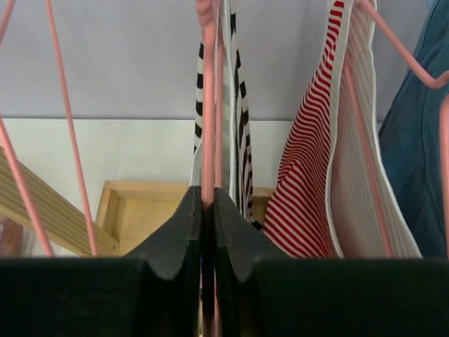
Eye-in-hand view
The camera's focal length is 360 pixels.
By how much, and which way, is the blue garment near (x=435, y=105) off to the side of the gripper? (in m) 0.184 metres to the right
fingertips to the blue garment near (x=435, y=105), forward component along the tool axis only? (in m) 0.132 metres
